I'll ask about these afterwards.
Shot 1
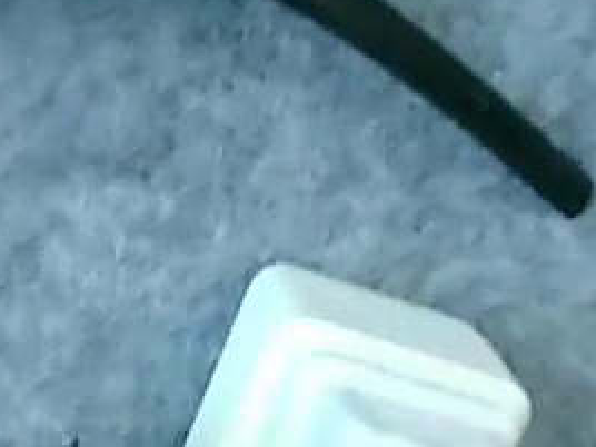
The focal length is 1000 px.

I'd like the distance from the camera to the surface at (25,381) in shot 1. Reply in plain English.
11 cm.

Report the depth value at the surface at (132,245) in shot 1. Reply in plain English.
About 11 cm from the camera.

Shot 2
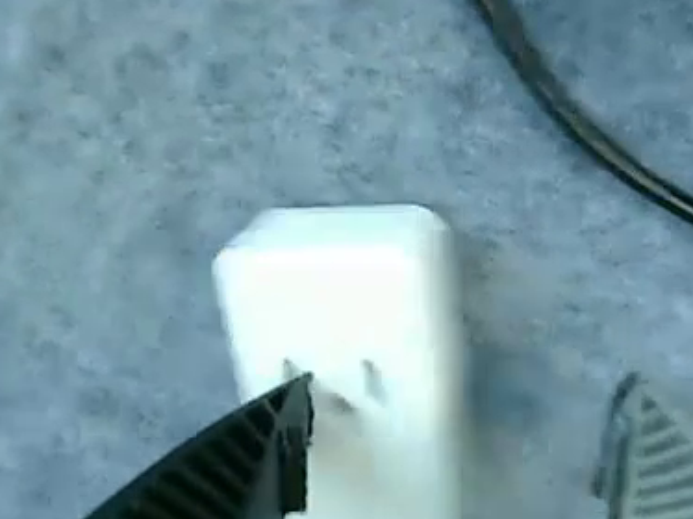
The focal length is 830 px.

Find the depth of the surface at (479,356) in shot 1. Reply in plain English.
The depth is 11 cm.

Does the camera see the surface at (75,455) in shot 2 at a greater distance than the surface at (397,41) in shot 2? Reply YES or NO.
YES

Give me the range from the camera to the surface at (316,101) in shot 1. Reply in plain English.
The camera is 11 cm from the surface at (316,101) in shot 1.

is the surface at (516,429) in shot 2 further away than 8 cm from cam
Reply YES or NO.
YES

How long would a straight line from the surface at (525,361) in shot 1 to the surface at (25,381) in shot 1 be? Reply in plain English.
Estimated: 6 cm.

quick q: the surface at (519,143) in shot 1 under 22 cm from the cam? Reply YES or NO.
YES

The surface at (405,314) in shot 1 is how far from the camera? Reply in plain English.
Somewhere near 11 cm.

